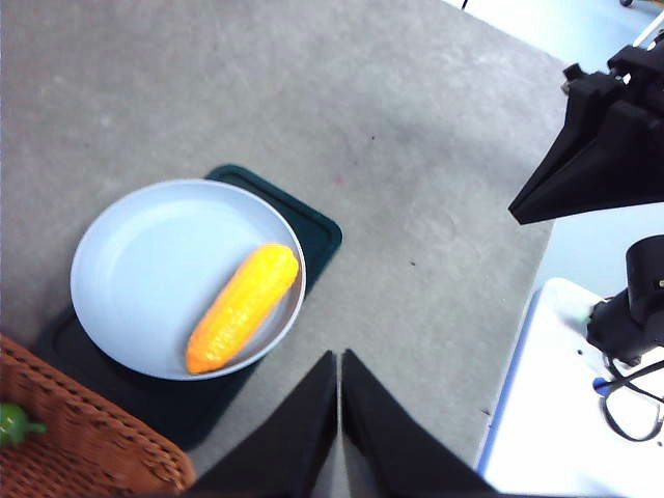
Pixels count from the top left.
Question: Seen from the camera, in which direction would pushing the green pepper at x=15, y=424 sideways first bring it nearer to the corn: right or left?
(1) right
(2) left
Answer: 1

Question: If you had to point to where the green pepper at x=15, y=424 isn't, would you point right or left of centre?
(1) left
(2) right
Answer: 2

